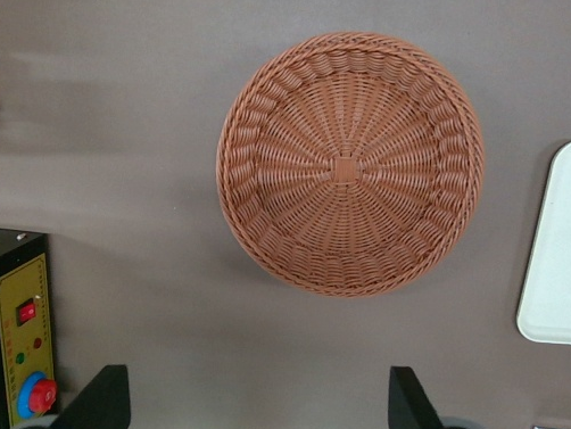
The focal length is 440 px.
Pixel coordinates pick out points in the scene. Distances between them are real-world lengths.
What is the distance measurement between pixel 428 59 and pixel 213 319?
1.369ft

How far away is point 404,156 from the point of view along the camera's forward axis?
52.2 cm

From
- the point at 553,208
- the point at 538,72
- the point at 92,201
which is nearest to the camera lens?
the point at 538,72

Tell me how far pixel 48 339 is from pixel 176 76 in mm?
394

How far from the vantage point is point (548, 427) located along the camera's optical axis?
23.95 inches

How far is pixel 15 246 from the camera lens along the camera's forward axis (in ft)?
1.729

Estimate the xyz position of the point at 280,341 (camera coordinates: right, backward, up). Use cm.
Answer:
(-0.7, -60.6, -17.7)

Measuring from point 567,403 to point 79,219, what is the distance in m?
0.715

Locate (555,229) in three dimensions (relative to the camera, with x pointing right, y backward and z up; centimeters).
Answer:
(33.7, -53.9, -1.8)

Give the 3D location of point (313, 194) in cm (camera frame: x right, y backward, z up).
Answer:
(3.4, -54.1, 2.5)

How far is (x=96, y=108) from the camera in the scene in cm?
54.6

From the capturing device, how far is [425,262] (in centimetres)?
51.1

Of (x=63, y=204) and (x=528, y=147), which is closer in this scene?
(x=528, y=147)

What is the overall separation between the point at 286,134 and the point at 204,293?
23.9cm

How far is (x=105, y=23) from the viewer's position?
0.522 meters

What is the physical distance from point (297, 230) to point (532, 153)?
29.7 cm

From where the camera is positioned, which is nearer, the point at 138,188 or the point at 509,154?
the point at 509,154

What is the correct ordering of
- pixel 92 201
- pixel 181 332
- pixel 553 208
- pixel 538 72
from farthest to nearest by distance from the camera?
pixel 181 332 > pixel 92 201 > pixel 553 208 > pixel 538 72

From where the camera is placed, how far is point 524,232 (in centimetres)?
54.5

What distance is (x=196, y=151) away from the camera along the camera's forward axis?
55.0cm

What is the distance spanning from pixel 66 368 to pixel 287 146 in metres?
0.456

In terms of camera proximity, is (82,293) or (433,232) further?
(82,293)

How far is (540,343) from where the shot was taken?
0.579 metres
